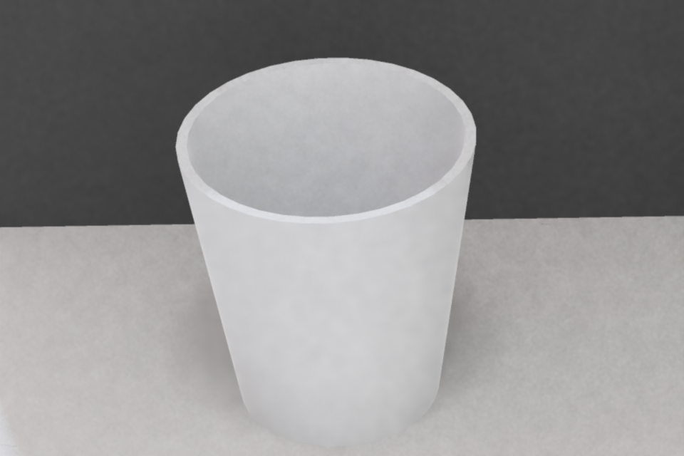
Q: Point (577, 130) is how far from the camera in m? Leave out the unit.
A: 0.892
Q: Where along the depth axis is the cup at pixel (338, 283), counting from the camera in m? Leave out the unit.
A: 0.778
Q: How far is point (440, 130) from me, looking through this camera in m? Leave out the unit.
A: 0.818
